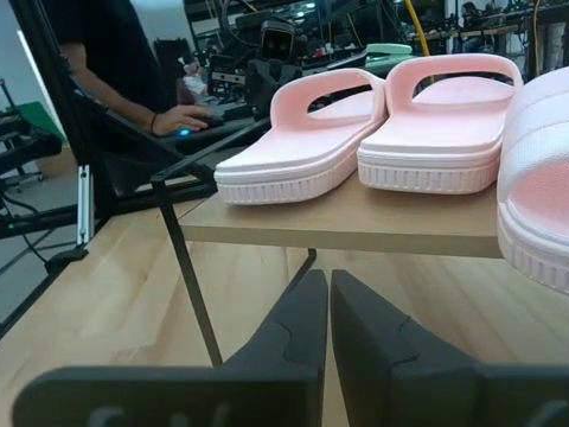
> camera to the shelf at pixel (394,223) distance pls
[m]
0.19m.
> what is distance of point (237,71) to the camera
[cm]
54cm.
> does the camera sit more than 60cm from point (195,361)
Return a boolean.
False
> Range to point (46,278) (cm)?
57cm.
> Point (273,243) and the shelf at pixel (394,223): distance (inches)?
3in.
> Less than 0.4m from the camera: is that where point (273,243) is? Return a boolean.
True
